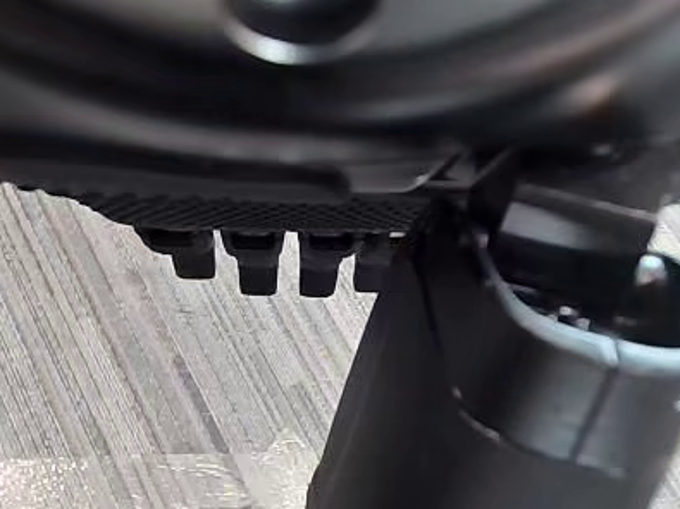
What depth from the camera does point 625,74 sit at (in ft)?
0.175

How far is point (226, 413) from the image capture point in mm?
559

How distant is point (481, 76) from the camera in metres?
0.053

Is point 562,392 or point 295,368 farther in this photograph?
point 295,368

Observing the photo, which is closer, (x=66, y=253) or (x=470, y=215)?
(x=470, y=215)

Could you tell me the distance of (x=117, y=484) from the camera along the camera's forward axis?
50.8cm

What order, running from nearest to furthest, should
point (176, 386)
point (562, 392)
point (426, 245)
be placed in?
point (562, 392), point (426, 245), point (176, 386)

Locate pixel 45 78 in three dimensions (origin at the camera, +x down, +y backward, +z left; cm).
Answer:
(-1.7, -5.1, 2.9)

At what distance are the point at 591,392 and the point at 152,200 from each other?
0.059m

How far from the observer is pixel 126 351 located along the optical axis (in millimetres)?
568

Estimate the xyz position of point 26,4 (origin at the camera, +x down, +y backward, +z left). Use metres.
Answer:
(-0.022, -0.048, 0.028)

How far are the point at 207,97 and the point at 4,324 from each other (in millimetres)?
632

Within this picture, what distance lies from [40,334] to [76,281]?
7.4 centimetres

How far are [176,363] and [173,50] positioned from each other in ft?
1.869

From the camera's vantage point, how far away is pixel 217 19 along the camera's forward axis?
50 mm

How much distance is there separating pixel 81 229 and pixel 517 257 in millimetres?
654

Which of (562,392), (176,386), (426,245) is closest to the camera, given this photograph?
(562,392)

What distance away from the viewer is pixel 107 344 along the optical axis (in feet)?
1.864

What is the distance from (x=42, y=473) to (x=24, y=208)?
12.48 inches

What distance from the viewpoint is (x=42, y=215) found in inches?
24.17

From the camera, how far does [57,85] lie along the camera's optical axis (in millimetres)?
52

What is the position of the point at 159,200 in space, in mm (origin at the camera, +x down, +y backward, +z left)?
(-8, -73, 26)

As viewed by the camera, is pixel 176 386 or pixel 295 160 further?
pixel 176 386
